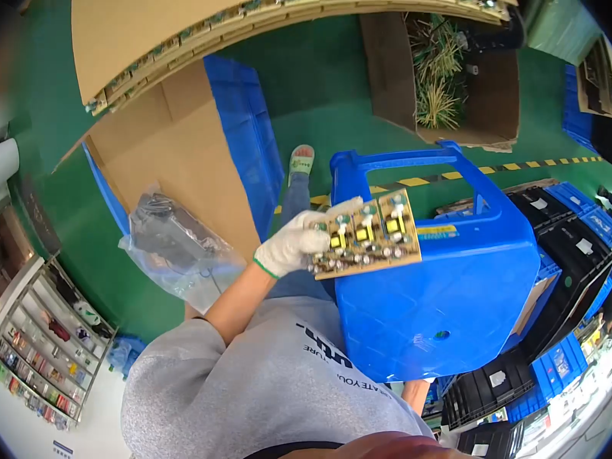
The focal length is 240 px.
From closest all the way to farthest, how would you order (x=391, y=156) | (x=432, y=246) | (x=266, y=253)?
(x=432, y=246)
(x=266, y=253)
(x=391, y=156)

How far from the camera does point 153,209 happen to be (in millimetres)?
481

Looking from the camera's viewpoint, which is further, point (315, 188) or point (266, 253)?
point (315, 188)

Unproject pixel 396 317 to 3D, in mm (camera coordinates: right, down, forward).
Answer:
(116, 111, 272)

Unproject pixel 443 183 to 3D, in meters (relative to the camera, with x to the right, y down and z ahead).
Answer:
(0.683, -0.228, 1.014)

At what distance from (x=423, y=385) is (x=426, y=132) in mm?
695

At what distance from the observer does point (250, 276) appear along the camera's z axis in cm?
32.7

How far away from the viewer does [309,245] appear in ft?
0.86

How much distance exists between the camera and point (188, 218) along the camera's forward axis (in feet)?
1.72

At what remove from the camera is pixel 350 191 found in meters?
0.43

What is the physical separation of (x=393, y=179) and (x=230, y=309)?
928 millimetres

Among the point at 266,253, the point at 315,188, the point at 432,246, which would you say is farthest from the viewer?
the point at 315,188

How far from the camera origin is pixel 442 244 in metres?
0.24

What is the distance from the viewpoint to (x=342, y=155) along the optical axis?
0.61m

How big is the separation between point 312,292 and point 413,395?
0.31 meters

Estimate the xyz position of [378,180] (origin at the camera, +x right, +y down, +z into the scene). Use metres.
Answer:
(0.330, -0.224, 1.023)

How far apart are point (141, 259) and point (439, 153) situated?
31.59 inches

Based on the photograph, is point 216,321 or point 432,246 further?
point 216,321

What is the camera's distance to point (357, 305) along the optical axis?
27.3cm

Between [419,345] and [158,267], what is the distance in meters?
0.64

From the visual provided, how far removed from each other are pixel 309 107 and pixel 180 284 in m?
0.77

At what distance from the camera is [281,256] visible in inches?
11.68
